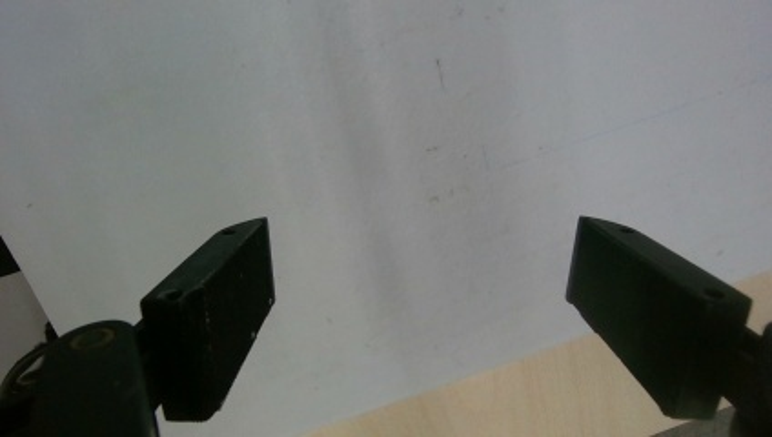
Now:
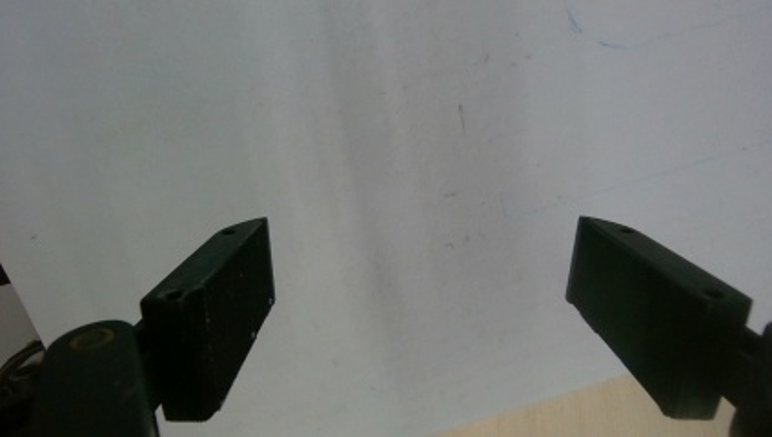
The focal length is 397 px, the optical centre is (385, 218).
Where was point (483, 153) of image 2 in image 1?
[463, 107]
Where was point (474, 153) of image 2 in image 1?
[454, 107]
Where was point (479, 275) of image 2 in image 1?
[466, 229]
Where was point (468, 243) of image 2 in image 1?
[454, 196]
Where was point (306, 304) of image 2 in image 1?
[298, 263]
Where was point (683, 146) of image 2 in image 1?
[660, 92]
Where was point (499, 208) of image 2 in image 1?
[482, 161]
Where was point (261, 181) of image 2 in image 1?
[247, 142]
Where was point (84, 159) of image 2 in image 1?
[75, 127]
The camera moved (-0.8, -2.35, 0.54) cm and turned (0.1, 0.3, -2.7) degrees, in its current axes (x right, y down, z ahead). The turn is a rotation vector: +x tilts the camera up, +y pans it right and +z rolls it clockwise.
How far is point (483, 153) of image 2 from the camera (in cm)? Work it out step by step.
Match in image 1: (463, 107)
Lens distortion: small
Without the rotation = (463, 107) rotated by (-0.1, -0.3, 2.7) degrees = (466, 112)
Disparity in y = 112 - 153 = -41 px
Pixels from centre = 112 - 218 = -106 px
Depth = (focal length * move down - pixels from centre * move ahead) / disparity = (397 * (-2.35) - (-106) * 0.54) / (-41) = (-932.95 - (-57.24)) / (-41) = -875.71 / (-41) = 21.4 cm
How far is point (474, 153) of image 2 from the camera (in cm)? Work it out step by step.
Match in image 1: (454, 107)
Lens distortion: small
Without the rotation = (454, 107) rotated by (-0.1, -0.3, 2.7) degrees = (457, 111)
Disparity in y = 111 - 153 = -42 px
Pixels from centre = 111 - 218 = -107 px
Depth = (focal length * move down - pixels from centre * move ahead) / disparity = (397 * (-2.35) - (-107) * 0.54) / (-42) = (-932.95 - (-57.78)) / (-42) = -875.17 / (-42) = 20.8 cm
